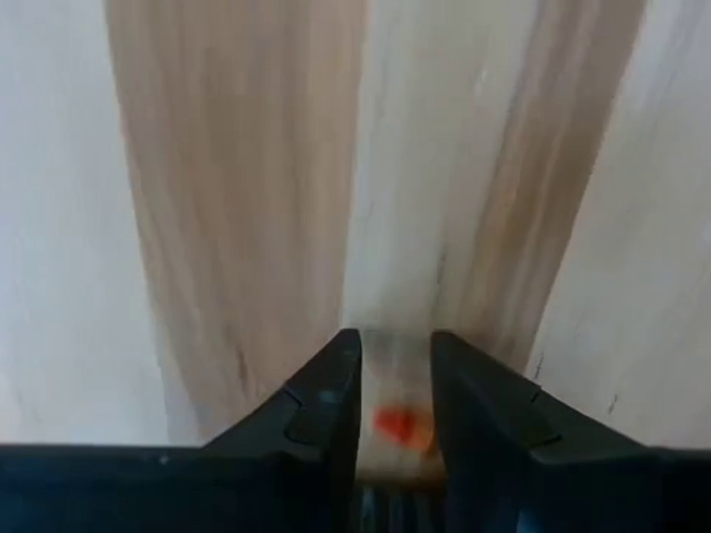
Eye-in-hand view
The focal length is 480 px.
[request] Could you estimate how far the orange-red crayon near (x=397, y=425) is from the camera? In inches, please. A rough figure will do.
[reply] Roughly 5 in.
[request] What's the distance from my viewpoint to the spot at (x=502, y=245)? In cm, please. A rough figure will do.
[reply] Roughly 10 cm.
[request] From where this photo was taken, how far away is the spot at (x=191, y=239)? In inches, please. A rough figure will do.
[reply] 4 in or so.
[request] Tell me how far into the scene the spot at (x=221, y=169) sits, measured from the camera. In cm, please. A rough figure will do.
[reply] Somewhere near 9 cm.
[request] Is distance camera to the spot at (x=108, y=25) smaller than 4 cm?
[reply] Nope
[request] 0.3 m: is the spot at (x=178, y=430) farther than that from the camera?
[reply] Nope
